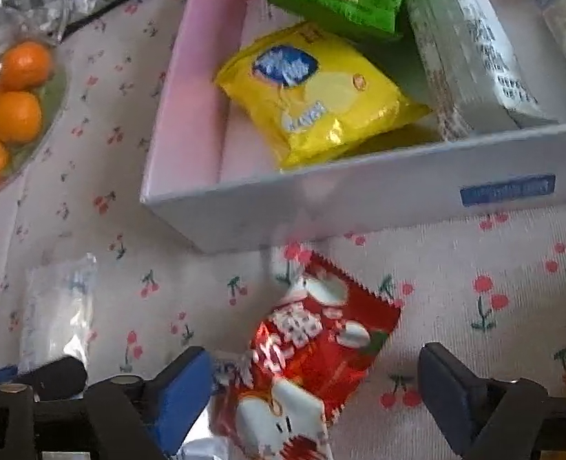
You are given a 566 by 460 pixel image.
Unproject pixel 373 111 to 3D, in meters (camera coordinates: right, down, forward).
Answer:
(0.034, -0.045, 0.188)

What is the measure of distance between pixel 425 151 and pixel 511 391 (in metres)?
0.078

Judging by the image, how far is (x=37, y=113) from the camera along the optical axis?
31.6cm

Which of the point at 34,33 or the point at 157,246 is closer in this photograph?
the point at 157,246

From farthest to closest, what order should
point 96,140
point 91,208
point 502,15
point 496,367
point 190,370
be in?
point 96,140
point 91,208
point 502,15
point 496,367
point 190,370

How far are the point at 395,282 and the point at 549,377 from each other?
63 mm

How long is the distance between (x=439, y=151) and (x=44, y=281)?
22.3 cm

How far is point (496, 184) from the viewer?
0.153 meters

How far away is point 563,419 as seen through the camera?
0.074m

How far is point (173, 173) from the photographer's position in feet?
0.653

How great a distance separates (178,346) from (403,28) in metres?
0.170

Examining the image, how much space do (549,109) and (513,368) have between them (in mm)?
102

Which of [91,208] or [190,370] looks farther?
[91,208]

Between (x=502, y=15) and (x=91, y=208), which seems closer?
(x=502, y=15)

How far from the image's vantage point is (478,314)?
0.521 feet

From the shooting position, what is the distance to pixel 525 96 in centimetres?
15.6

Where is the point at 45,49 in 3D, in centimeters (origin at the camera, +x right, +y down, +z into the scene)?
(-17.1, -12.7, 32.4)

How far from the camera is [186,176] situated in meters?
0.206

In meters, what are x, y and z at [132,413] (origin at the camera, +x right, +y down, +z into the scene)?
(-0.026, 0.032, 0.083)

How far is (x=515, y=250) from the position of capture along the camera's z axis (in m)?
0.162

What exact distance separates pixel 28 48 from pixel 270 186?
0.255 meters

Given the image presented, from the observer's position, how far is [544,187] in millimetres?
151

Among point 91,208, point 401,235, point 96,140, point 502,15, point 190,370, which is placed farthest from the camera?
point 96,140
